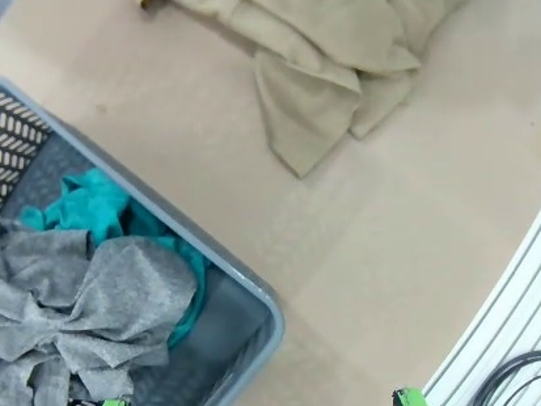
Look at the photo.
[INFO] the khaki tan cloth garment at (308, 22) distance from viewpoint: 38 centimetres.
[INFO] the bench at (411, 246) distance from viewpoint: 42 centimetres.
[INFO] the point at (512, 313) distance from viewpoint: 54 centimetres.
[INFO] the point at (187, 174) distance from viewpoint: 44 centimetres.
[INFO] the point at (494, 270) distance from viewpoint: 41 centimetres.
